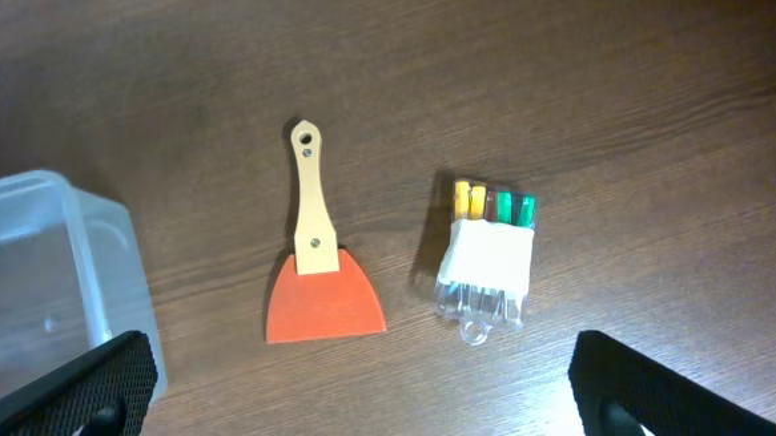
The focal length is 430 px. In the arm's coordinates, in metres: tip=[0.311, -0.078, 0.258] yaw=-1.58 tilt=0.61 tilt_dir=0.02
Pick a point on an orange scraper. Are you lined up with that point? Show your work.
Orange scraper: at (325, 303)
Where the gripper would land if it went straight down: (362, 296)
Gap right in the picture: about -0.031 m
Gap up in the picture: about -0.006 m
Picture right, in the arm's axes = (cos(yaw), sin(yaw)) = (cos(-1.58), sin(-1.58)) = (-0.009, -1.000)
Picture up, in the arm's axes = (-sin(yaw), cos(yaw)) = (1.000, -0.009)
Move = gap right * picture right + gap up * picture up = -0.031 * (-0.009, -1.000) + (-0.006) * (1.000, -0.009) = (-0.006, 0.031) m
Goal = tip + move = (0.311, -0.078) + (-0.006, 0.031) = (0.305, -0.047) m
Distance to move = sqrt((-0.006)^2 + 0.031^2) = 0.032 m
Lined up (within 0.02 m)? 0.032 >= 0.02, so no
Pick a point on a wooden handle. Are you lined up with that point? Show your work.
Wooden handle: at (316, 247)
Where the gripper would land if it went straight down: (362, 296)
Gap right in the picture: about -0.038 m
Gap up in the picture: about 0.039 m
Picture right, in the arm's axes = (cos(yaw), sin(yaw)) = (cos(-1.58), sin(-1.58)) = (-0.009, -1.000)
Picture up, in the arm's axes = (-sin(yaw), cos(yaw)) = (1.000, -0.009)
Move = gap right * picture right + gap up * picture up = -0.038 * (-0.009, -1.000) + 0.039 * (1.000, -0.009) = (0.039, 0.038) m
Goal = tip + move = (0.311, -0.078) + (0.039, 0.038) = (0.350, -0.040) m
Distance to move = sqrt(0.039^2 + 0.038^2) = 0.054 m
Lined up (within 0.02 m)? 0.054 >= 0.02, so no
